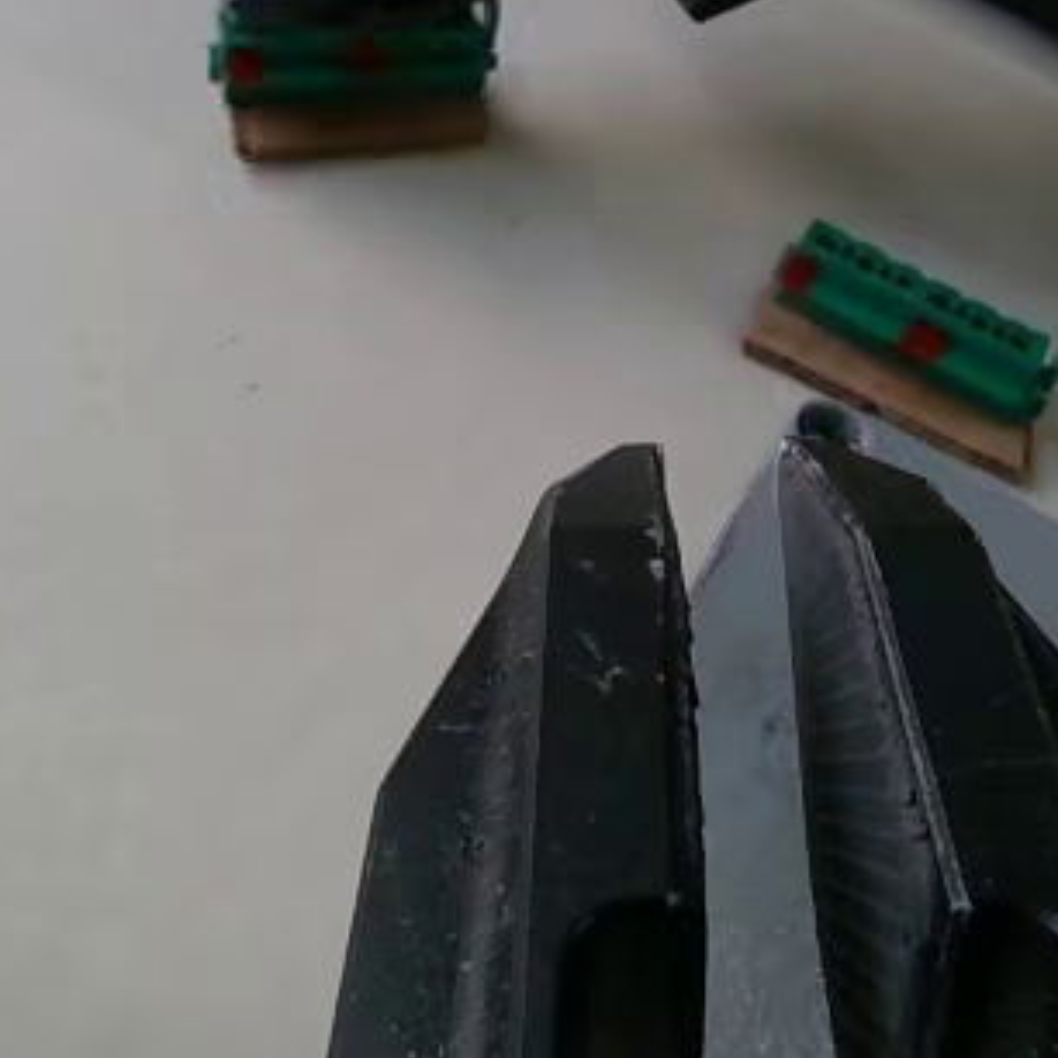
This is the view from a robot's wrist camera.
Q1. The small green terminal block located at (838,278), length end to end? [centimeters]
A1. 4.9 centimeters or so.

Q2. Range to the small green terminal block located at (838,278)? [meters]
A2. 0.221 meters from the camera.

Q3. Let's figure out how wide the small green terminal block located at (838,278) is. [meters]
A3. About 0.015 meters across.

